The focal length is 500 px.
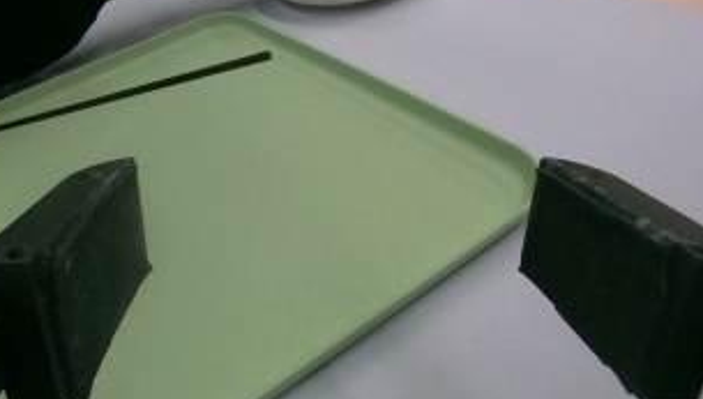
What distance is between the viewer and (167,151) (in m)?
0.33

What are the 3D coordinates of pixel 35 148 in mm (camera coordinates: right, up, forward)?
(-237, 38, 355)

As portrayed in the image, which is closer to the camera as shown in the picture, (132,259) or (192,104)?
(132,259)

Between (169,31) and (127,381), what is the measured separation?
0.36 m

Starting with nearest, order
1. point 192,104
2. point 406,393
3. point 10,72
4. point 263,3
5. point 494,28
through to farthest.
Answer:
point 406,393, point 192,104, point 494,28, point 10,72, point 263,3

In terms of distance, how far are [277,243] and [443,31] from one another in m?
0.25

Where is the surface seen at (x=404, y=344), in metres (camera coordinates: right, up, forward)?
(0.021, -0.058, 0.203)

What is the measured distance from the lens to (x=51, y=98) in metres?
0.41

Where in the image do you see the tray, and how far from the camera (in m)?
[305,206], 0.269 m

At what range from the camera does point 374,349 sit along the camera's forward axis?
0.20m

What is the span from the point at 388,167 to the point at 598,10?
9.42 inches

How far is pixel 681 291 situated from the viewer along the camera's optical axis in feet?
0.24

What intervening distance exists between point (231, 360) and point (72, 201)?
5.60 inches

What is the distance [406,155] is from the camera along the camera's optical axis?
0.29 metres

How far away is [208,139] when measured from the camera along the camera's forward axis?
1.088ft

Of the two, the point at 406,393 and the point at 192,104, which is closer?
the point at 406,393

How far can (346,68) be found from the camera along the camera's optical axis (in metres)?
0.36

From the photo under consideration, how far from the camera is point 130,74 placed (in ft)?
1.40
